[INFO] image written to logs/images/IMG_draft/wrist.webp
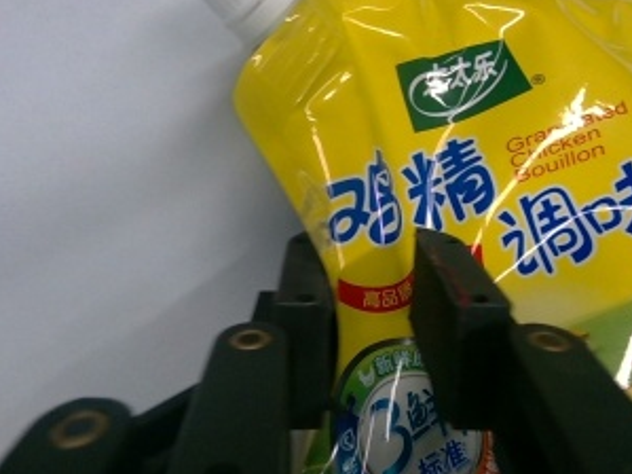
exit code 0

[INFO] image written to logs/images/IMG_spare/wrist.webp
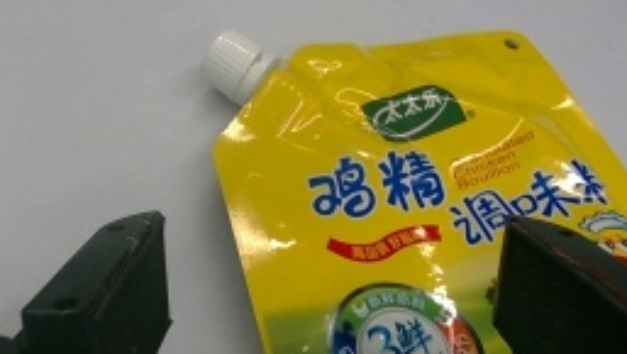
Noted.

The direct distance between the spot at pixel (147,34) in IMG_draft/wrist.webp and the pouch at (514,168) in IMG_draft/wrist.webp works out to 10.2 cm.
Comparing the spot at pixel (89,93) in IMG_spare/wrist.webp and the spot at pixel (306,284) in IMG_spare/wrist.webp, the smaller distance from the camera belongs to the spot at pixel (306,284) in IMG_spare/wrist.webp.
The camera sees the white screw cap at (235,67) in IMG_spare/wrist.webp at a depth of 18.6 cm.
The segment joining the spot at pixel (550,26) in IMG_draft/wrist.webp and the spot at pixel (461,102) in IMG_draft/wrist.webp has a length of 2.7 cm.
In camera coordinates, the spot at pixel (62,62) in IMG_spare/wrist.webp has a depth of 19.0 cm.
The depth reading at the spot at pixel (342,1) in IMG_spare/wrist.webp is 23.8 cm.
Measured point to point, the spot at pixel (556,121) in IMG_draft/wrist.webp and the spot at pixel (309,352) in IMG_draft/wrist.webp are 6.8 cm apart.
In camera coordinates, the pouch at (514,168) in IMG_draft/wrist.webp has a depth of 9.2 cm.
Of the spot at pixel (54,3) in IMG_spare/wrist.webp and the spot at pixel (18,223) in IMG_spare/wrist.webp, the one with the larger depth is the spot at pixel (54,3) in IMG_spare/wrist.webp.
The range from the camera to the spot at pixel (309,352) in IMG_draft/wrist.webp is 7.5 cm.
